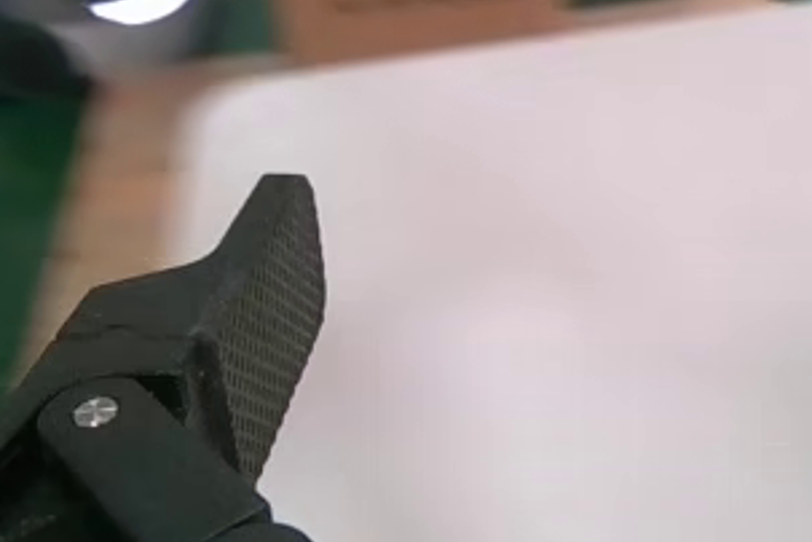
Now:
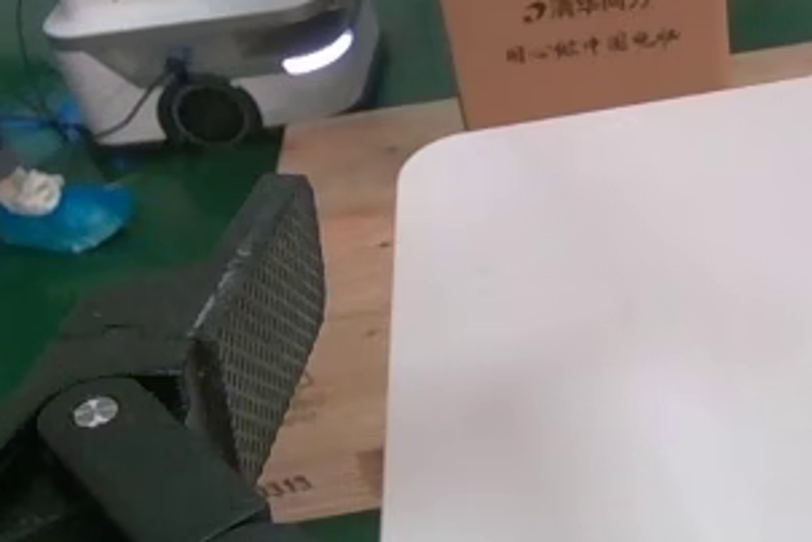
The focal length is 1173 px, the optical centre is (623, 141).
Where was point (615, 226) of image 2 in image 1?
[414, 174]
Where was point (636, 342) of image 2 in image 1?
[427, 288]
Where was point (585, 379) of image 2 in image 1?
[372, 326]
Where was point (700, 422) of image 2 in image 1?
[486, 368]
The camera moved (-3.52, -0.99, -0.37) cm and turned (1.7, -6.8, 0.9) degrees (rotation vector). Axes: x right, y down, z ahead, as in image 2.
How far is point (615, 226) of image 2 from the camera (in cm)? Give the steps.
Match in image 1: (414, 174)
Lens distortion: small
Without the rotation = (414, 174) rotated by (-1.7, 6.8, -0.9) degrees = (556, 210)
Parallax in x = 556 - 615 = -59 px
Pixels from centre = 556 - 623 = -67 px
Depth = (focal length · move right - pixels from centre · move ahead) / parallax = (1173 · (-3.52) - (-67) · (-0.37)) / (-59) = (-4128.96 - 24.79) / (-59) = -4153.75 / (-59) = 70.4 cm
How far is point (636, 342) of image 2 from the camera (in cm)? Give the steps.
Match in image 1: (427, 288)
Lens distortion: small
Without the rotation = (427, 288) rotated by (-1.7, 6.8, -0.9) degrees = (570, 323)
Parallax in x = 570 - 636 = -66 px
Pixels from centre = 570 - 623 = -53 px
Depth = (focal length · move right - pixels from centre · move ahead) / parallax = (1173 · (-3.52) - (-53) · (-0.37)) / (-66) = (-4128.96 - 19.61) / (-66) = -4148.57 / (-66) = 62.9 cm
